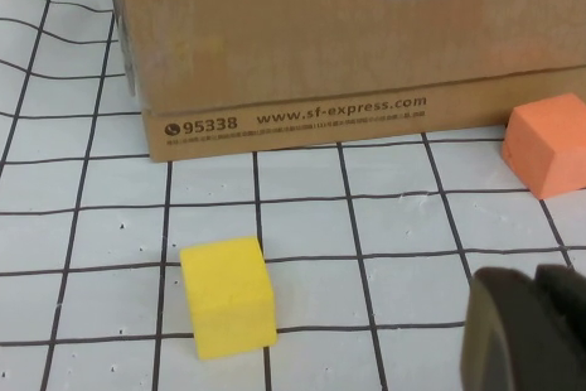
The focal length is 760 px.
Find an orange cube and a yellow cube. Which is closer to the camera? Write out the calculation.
Orange cube: at (556, 148), depth ~ 37.5 cm
Yellow cube: at (228, 289), depth ~ 32.4 cm
Compare the depths: 32.4 < 37.5
Answer: yellow cube
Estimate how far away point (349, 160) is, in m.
0.426
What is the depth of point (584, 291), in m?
0.100
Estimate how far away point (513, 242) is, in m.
0.374
